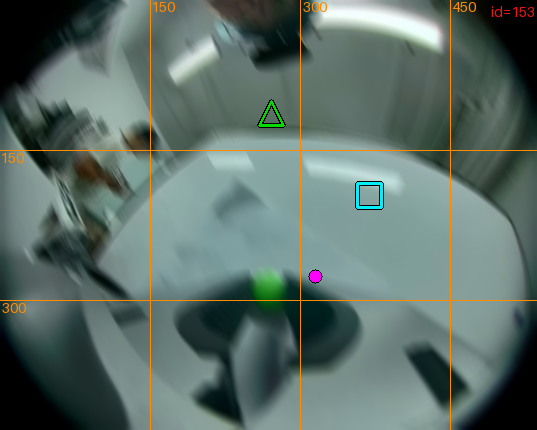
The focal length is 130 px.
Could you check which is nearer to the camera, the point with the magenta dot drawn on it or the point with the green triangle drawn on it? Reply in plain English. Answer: For the point with the magenta dot drawn on it versus the point with the green triangle drawn on it, closer to the camera is the point with the magenta dot drawn on it.
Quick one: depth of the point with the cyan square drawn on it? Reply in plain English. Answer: The distance from the camera to the point with the cyan square drawn on it is 14.6 cm.
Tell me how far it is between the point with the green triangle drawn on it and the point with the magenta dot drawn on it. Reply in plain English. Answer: The real-world distance between the point with the green triangle drawn on it and the point with the magenta dot drawn on it is approximately 227.5 cm.
